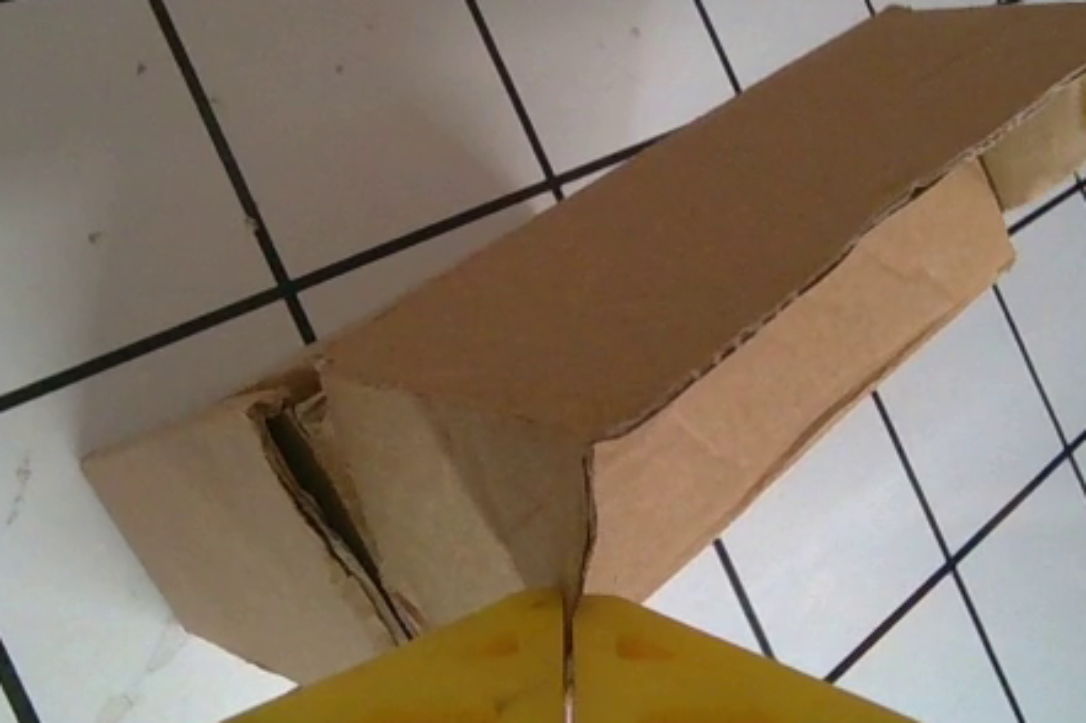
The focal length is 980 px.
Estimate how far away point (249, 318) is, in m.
0.27
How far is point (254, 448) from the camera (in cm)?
13.8
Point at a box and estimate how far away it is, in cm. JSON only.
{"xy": [561, 416], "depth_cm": 8.8}
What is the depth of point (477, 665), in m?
0.08
